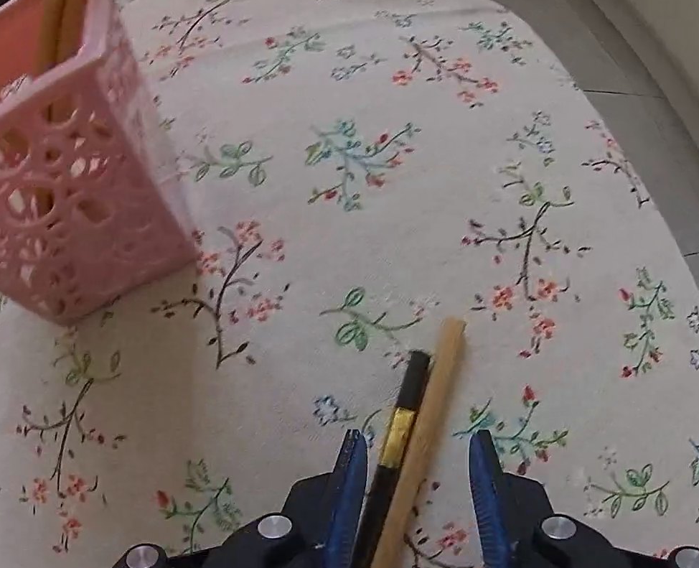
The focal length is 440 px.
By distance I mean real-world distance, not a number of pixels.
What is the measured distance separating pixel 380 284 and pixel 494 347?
0.05 metres

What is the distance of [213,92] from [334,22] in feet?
0.27

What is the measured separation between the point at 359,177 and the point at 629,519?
0.18 m

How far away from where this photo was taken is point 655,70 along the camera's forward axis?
1.949 feet

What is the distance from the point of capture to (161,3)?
0.719 ft

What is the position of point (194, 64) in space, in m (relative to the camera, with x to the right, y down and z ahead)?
(-0.085, -0.117, 0.204)

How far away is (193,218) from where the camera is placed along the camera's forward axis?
6.77 inches

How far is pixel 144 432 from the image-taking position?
0.467 ft

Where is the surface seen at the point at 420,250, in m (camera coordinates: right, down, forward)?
(0.027, -0.013, 0.170)

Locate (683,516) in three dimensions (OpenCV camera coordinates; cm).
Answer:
(14.2, 9.9, 13.1)

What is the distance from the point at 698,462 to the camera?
0.458 ft

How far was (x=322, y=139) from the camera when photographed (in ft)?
0.61

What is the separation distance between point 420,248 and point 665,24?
0.74 meters

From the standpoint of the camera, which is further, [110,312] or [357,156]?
[357,156]

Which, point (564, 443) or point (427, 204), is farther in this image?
point (427, 204)

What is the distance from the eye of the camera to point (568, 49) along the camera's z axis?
0.61 meters

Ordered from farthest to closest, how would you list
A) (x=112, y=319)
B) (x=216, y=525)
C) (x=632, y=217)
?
(x=632, y=217) → (x=112, y=319) → (x=216, y=525)

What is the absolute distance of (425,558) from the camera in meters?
0.13

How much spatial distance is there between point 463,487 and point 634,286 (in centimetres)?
11.7

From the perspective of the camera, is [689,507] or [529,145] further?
[529,145]

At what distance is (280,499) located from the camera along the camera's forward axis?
13.6 centimetres

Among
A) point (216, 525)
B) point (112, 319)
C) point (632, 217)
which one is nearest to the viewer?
point (216, 525)
